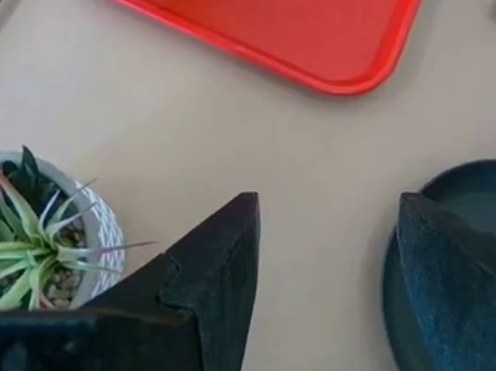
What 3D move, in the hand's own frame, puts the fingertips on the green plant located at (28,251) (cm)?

left by 15.1, down by 9.5, forward by 12.4

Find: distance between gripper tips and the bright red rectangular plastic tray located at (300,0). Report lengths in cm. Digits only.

42.7

